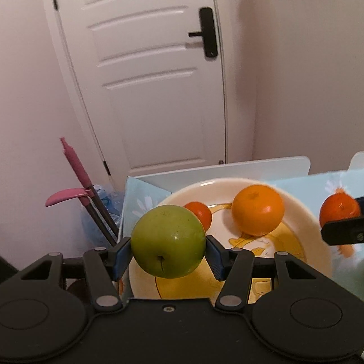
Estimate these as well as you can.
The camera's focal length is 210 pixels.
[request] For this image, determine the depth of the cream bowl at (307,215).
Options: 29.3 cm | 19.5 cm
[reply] 19.5 cm
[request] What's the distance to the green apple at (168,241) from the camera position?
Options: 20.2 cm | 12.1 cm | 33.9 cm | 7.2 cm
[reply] 12.1 cm
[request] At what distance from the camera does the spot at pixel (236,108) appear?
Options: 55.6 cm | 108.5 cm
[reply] 108.5 cm
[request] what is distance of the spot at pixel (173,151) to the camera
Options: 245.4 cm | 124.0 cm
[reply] 124.0 cm
